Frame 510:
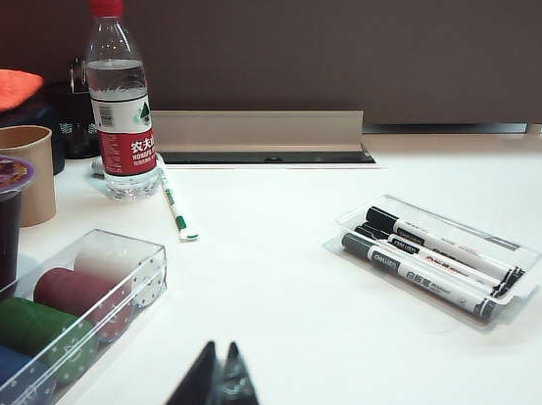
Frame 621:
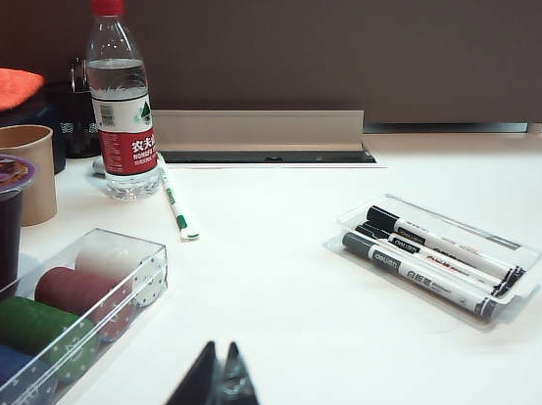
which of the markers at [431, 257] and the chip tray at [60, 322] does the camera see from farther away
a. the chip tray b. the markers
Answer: b
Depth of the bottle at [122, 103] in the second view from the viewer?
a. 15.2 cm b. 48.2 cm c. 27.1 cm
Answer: b
